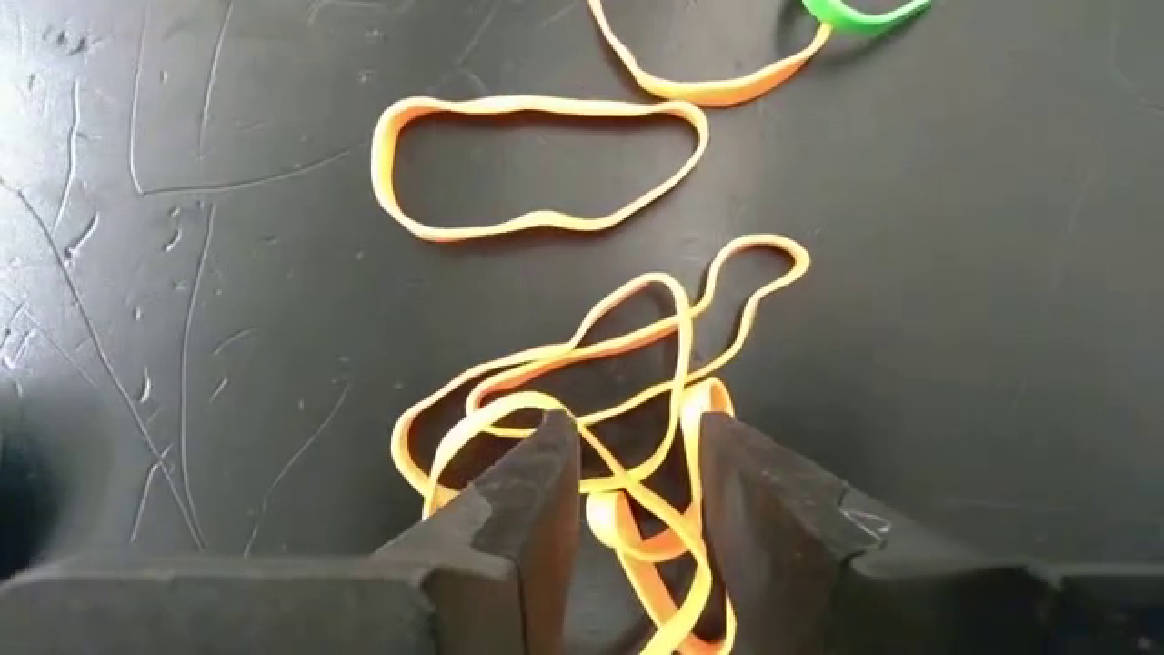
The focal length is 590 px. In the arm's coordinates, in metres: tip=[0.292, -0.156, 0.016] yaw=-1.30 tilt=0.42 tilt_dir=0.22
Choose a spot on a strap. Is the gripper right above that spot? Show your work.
Strap: pixel (499, 106)
Spot straight below the gripper: (632, 427)
Offset right in the picture ≈ -0.030 m
Offset up in the picture ≈ 0.072 m
Picture right, in the arm's axes = (cos(yaw), sin(yaw)) = (cos(-1.30), sin(-1.30)) = (0.267, -0.964)
Picture up, in the arm's axes = (-sin(yaw), cos(yaw)) = (0.964, 0.267)
Move = offset right × picture right + offset up × picture up = -0.030 × (0.267, -0.964) + 0.072 × (0.964, 0.267) = (0.061, 0.048) m
Goal = tip + move = (0.292, -0.156) + (0.061, 0.048) = (0.353, -0.108) m
Length of the move = √(0.061² + 0.048²) = 0.078 m
Lined up (within 0.02 m)? 0.078 ≥ 0.02, so no
